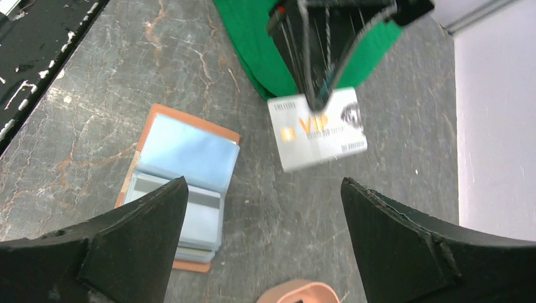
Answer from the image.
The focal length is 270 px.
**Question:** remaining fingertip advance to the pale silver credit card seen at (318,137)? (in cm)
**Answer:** 6.4 centimeters

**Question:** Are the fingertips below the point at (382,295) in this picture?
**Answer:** no

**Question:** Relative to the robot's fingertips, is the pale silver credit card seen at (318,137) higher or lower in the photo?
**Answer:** higher

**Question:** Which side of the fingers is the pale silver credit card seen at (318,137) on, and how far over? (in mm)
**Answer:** right 43 millimeters

